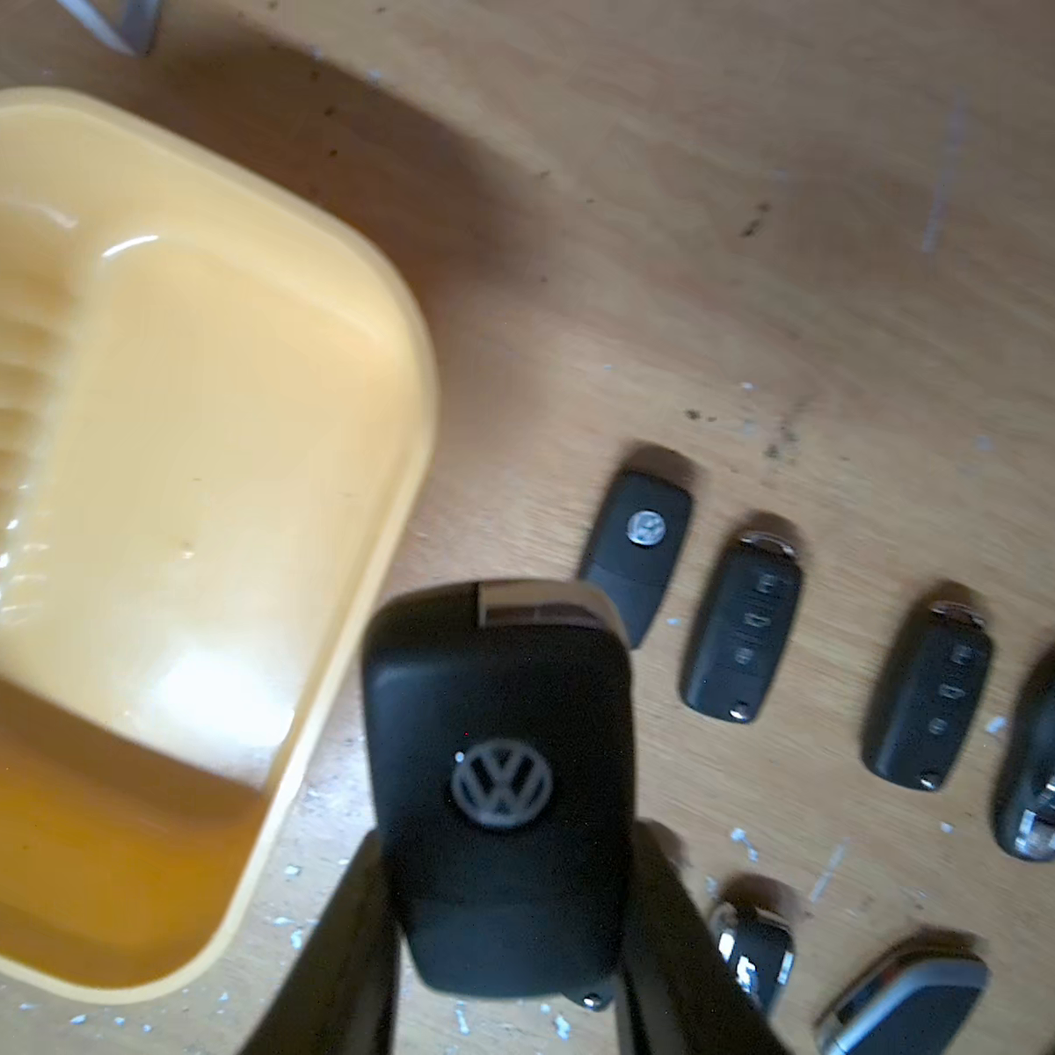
the black car key at (x=926, y=701) max extent:
2.8 inches
